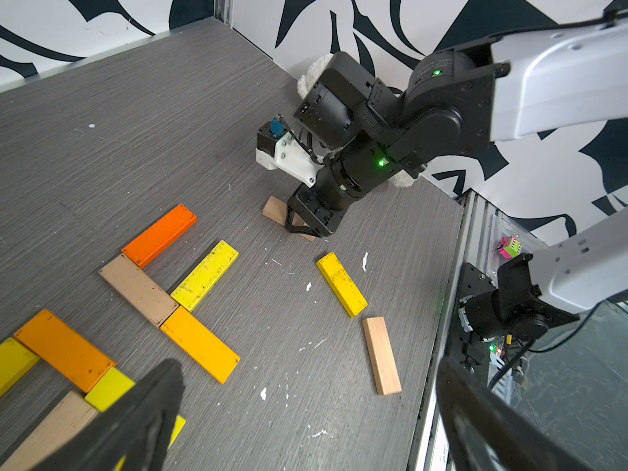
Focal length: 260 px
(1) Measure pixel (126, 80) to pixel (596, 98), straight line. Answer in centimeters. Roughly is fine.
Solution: 59 cm.
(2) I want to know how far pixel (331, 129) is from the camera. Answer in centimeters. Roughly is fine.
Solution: 25 cm.
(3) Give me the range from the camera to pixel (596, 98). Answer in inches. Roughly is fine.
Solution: 7 in.
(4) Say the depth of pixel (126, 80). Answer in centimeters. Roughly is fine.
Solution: 43 cm.
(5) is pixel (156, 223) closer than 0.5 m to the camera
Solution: Yes.
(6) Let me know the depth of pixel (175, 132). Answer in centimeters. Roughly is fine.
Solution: 42 cm.
